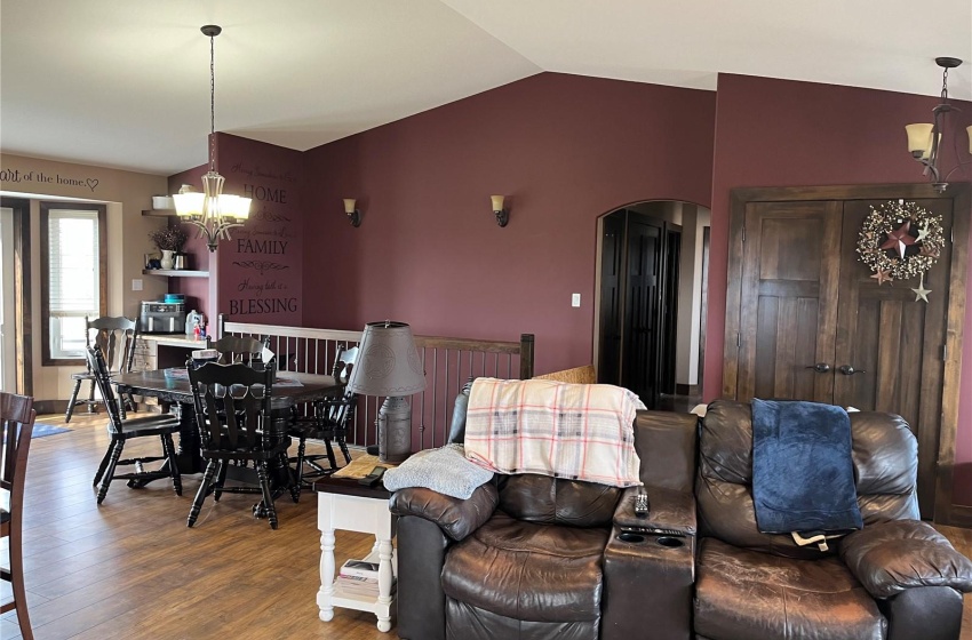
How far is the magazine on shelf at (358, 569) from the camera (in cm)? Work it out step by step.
Endpoints: (340, 568), (378, 574)
Physical size ≈ 17.2 cm
Size in the image = √((378 − 340)² + (574 − 568)²) = 38 px
Focal length ≈ 730 px
Distance = focal length × physical size / size in the image = 730 × 17.2 / 38 = 330.4 cm
